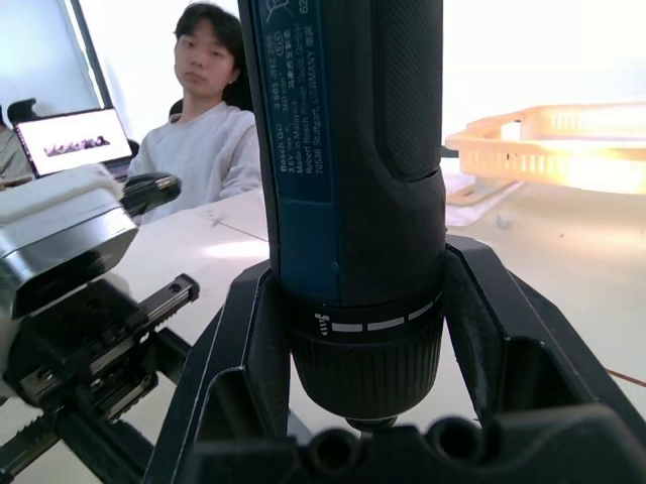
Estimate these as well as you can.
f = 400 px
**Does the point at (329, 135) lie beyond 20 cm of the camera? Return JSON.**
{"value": false}

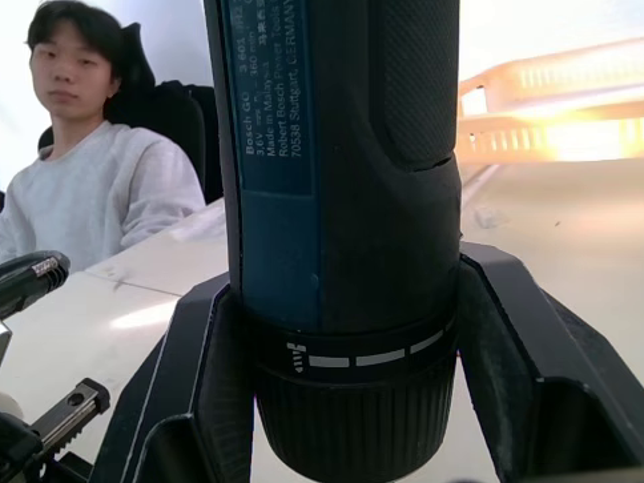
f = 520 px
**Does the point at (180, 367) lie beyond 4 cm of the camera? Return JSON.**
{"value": true}

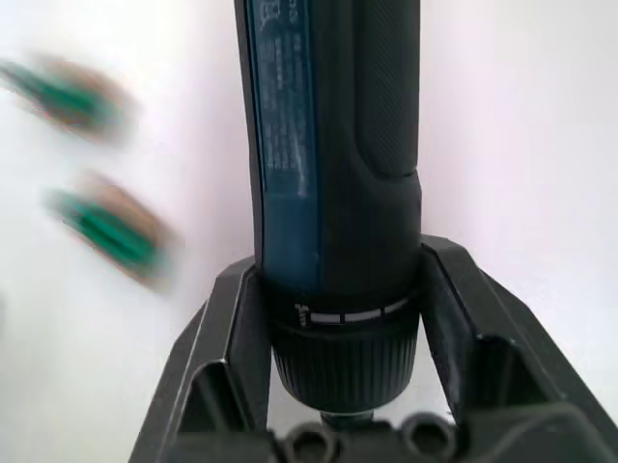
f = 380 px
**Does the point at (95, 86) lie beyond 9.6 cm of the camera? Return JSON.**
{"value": true}

